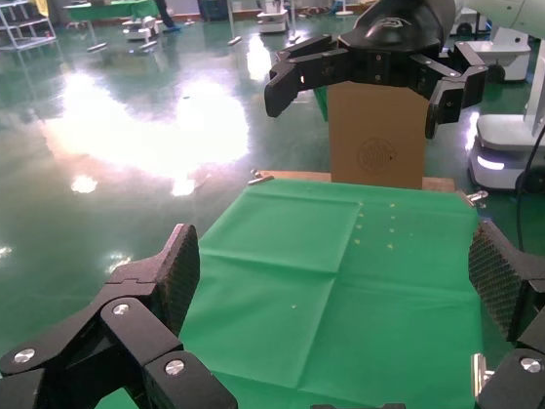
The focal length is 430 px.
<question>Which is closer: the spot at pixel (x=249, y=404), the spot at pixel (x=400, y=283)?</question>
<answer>The spot at pixel (x=249, y=404).</answer>
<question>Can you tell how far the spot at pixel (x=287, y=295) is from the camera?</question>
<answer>0.776 m.</answer>
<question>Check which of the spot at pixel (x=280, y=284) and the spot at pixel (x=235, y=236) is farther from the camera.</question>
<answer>The spot at pixel (x=235, y=236).</answer>
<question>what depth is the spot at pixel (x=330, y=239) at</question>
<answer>0.909 m.</answer>
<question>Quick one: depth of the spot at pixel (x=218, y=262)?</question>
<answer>0.857 m.</answer>
